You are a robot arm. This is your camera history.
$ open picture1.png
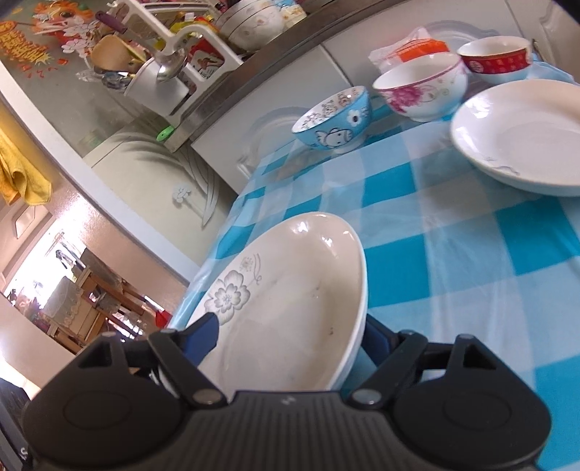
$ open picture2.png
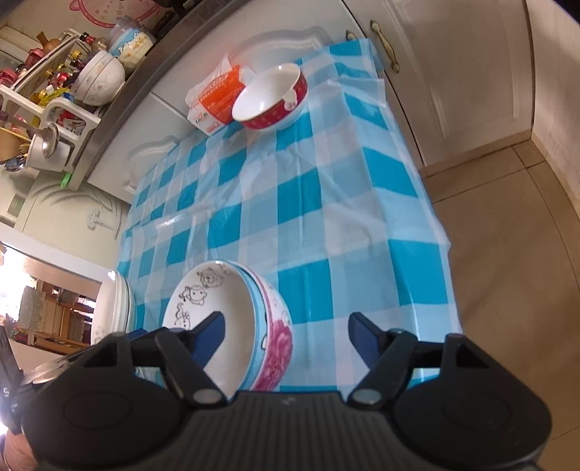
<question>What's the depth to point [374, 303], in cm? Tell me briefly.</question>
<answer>Along the camera's viewing axis, point [374, 303] is 20.1 centimeters out.</answer>
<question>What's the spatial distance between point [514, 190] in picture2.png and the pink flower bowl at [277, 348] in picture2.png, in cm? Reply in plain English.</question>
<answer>Straight-line distance, point [514, 190] in picture2.png to the pink flower bowl at [277, 348] in picture2.png: 84.9 centimeters.</answer>
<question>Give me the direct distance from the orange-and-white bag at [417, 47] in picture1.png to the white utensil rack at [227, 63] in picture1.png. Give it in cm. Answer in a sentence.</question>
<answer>The real-world distance between the orange-and-white bag at [417, 47] in picture1.png and the white utensil rack at [227, 63] in picture1.png is approximately 35.9 centimeters.</answer>
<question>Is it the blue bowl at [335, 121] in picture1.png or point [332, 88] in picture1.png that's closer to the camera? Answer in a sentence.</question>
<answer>Measured from the camera, the closer of the blue bowl at [335, 121] in picture1.png and point [332, 88] in picture1.png is the blue bowl at [335, 121] in picture1.png.</answer>
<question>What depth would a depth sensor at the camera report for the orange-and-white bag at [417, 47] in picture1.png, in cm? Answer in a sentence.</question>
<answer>The orange-and-white bag at [417, 47] in picture1.png lies at roughly 29.0 centimeters from the camera.</answer>
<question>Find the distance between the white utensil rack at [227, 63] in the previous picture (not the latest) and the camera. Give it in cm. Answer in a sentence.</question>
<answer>The distance between the camera and the white utensil rack at [227, 63] in the previous picture (not the latest) comes out to 43.9 centimeters.</answer>
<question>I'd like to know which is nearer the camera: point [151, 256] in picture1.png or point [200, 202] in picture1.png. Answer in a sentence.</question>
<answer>Comparing point [151, 256] in picture1.png and point [200, 202] in picture1.png, the smaller distance from the camera belongs to point [151, 256] in picture1.png.</answer>
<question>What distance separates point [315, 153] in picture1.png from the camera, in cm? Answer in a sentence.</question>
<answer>In camera coordinates, point [315, 153] in picture1.png has a depth of 41.4 centimeters.</answer>
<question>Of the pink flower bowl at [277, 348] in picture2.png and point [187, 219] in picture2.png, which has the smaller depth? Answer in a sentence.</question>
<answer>Depth-wise, of the pink flower bowl at [277, 348] in picture2.png and point [187, 219] in picture2.png, the nearer is the pink flower bowl at [277, 348] in picture2.png.</answer>
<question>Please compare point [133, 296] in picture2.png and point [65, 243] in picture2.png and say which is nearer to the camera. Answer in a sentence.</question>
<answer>Measured from the camera, the closer of point [133, 296] in picture2.png and point [65, 243] in picture2.png is point [133, 296] in picture2.png.</answer>
